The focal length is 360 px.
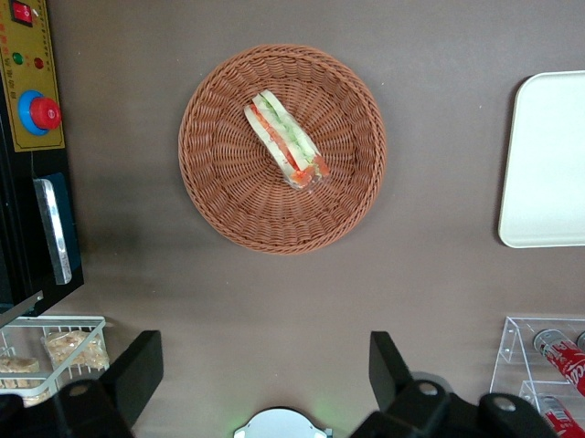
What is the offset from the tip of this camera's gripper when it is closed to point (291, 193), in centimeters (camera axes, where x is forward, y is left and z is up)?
(39.6, -0.6, 10.0)

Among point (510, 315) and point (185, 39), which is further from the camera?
point (510, 315)

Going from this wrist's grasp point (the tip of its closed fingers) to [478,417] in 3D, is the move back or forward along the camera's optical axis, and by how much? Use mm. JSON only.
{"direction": "back", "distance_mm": 65}

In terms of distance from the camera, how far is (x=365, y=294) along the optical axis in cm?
62.3

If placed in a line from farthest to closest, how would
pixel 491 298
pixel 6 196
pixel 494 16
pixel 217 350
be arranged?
pixel 217 350
pixel 491 298
pixel 494 16
pixel 6 196

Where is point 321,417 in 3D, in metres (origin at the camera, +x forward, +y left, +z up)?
(0.712, -0.053, -0.392)

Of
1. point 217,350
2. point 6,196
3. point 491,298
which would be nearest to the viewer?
point 6,196

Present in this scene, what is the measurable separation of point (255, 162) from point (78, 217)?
0.323 metres

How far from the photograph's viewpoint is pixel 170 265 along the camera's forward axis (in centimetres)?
62.0

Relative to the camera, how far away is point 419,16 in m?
0.488

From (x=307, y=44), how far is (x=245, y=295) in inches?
16.50

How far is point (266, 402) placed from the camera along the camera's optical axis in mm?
710

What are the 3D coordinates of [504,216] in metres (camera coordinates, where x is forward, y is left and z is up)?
(0.564, -0.335, 0.011)

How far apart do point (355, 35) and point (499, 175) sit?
0.307 meters

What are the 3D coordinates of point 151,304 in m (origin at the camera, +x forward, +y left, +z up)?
(0.646, 0.263, -0.147)

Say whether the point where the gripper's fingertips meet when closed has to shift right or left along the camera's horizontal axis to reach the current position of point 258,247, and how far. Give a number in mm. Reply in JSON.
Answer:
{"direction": "left", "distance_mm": 44}

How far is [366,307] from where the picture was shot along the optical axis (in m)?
0.631

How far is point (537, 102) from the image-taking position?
51.3 cm

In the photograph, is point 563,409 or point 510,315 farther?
point 510,315

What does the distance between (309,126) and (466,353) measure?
1.649 feet

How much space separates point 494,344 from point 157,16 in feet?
2.543

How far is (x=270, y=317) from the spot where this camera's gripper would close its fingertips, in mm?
496

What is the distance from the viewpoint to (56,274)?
504 millimetres

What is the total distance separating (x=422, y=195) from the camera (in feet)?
1.855

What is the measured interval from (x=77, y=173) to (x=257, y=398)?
0.529m

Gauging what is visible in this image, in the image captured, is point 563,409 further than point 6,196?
Yes

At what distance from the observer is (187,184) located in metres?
0.519
